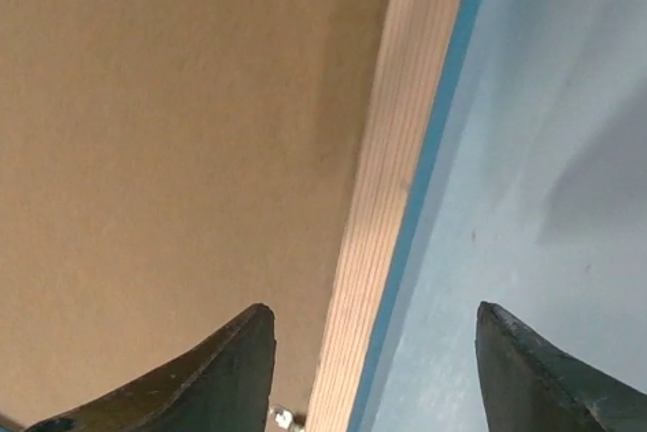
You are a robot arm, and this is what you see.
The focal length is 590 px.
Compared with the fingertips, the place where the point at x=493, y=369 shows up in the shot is lower.
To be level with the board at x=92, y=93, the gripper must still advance 7 cm.
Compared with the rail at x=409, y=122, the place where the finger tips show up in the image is lower.
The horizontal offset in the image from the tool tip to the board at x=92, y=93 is 9 cm to the left.
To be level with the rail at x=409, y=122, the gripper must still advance 3 cm.
